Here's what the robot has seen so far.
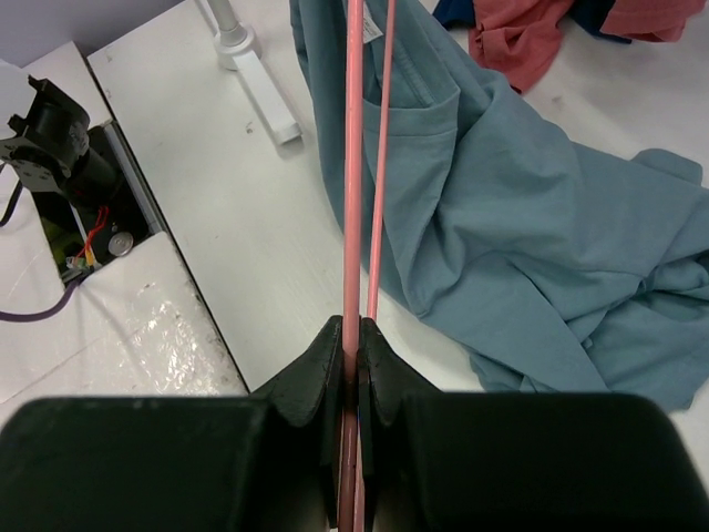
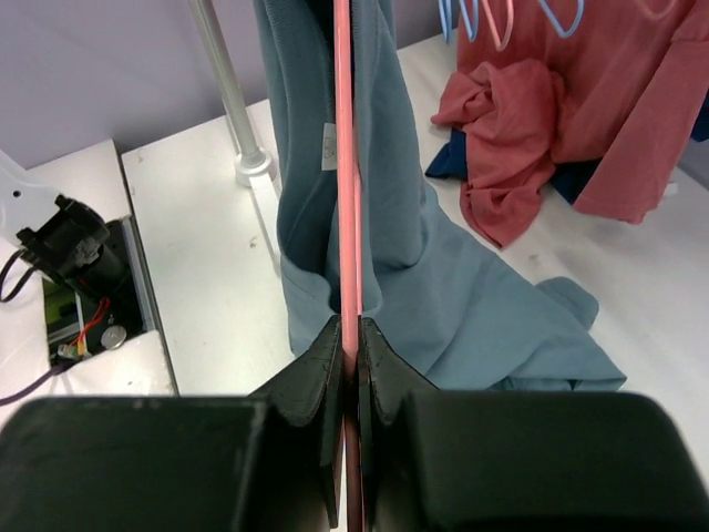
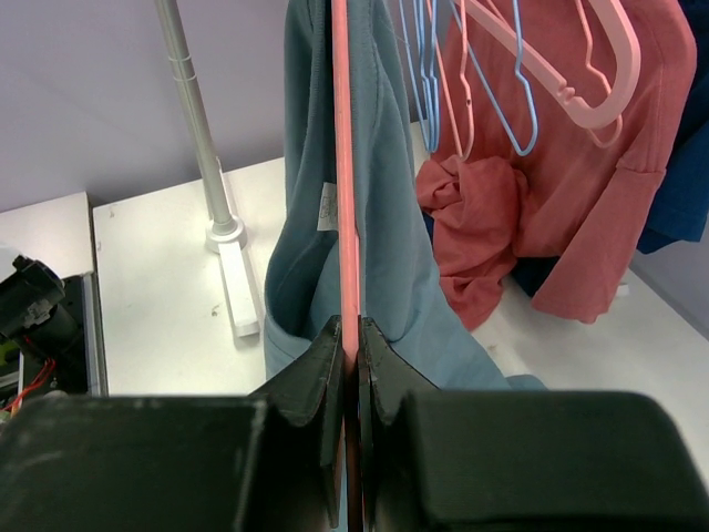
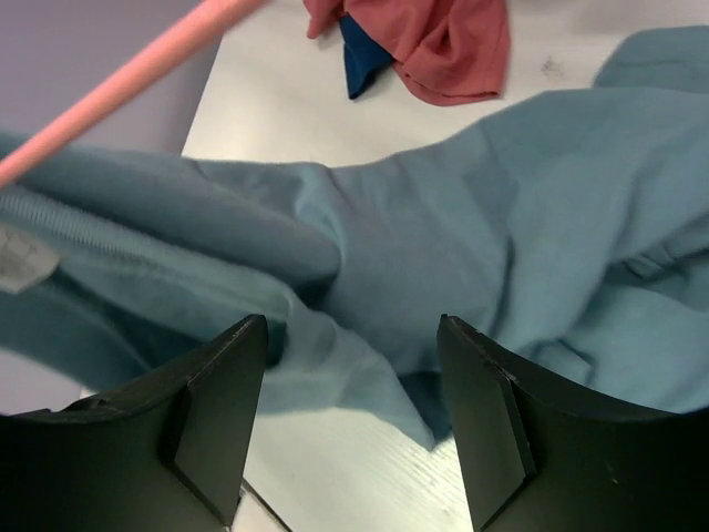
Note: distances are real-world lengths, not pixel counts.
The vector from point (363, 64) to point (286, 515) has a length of 42.5 cm.
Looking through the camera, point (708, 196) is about 21.9 cm away.
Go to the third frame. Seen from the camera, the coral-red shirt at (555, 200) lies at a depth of 47.6 cm.
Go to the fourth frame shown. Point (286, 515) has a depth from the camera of 39.8 cm.
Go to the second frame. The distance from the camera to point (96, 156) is 70.0 cm.
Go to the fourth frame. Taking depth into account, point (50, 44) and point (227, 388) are 59.5 cm apart.
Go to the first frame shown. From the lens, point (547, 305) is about 35.4 cm away.
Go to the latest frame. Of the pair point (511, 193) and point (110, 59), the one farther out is point (110, 59).
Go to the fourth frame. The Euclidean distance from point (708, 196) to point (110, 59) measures 64.2 cm.
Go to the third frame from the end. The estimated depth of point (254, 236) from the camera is 59.0 cm.
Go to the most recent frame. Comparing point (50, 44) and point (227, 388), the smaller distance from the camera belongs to point (227, 388).
